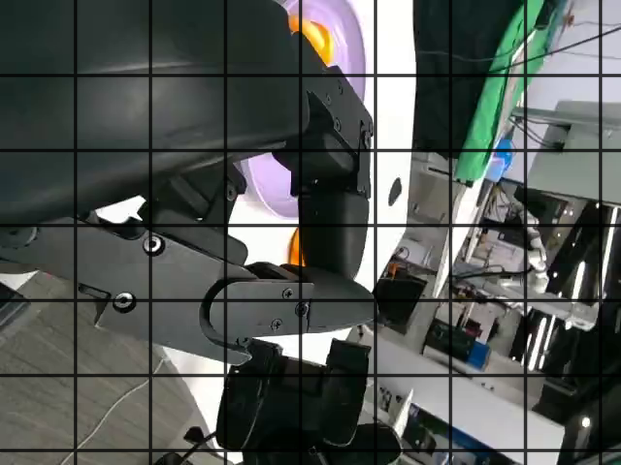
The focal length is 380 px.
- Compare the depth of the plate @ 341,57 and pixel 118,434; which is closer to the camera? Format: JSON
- {"estimate": "plate @ 341,57"}
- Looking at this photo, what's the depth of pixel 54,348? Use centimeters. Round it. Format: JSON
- {"estimate_cm": 104}
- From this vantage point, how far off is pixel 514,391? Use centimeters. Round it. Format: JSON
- {"estimate_cm": 416}
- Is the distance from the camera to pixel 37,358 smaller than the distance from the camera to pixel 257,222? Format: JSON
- {"estimate": false}
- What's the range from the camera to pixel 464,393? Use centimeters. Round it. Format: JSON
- {"estimate_cm": 270}
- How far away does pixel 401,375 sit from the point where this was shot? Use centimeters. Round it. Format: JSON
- {"estimate_cm": 292}
